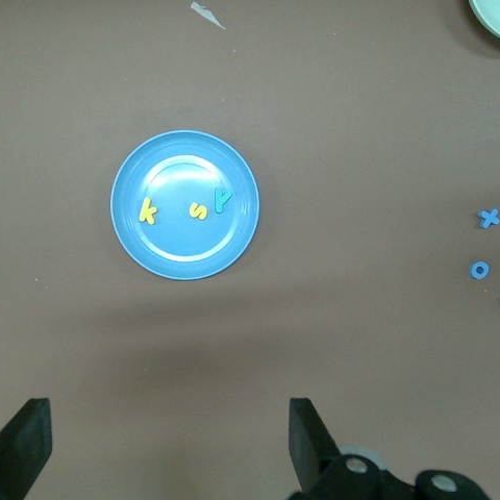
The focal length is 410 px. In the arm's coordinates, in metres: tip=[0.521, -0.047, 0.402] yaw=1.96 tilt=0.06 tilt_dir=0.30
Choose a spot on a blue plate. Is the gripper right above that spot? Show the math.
Blue plate: pixel (184, 248)
Where the gripper would land: (191, 257)
Gap right in the picture ~ -0.009 m
Gap up in the picture ~ 0.012 m
Picture right, in the arm's axes = (cos(yaw), sin(yaw)) = (cos(1.96), sin(1.96)) = (-0.379, 0.925)
Picture up, in the arm's axes = (-sin(yaw), cos(yaw)) = (-0.925, -0.379)
Move = gap right * picture right + gap up * picture up = -0.009 * (-0.379, 0.925) + 0.012 * (-0.925, -0.379) = (-0.008, -0.013) m
Goal = tip + move = (0.521, -0.047) + (-0.008, -0.013) = (0.513, -0.060) m
Distance to move = sqrt((-0.008)**2 + (-0.013)**2) = 0.015 m
Lined up (within 0.02 m)? 0.015 < 0.02, so yes
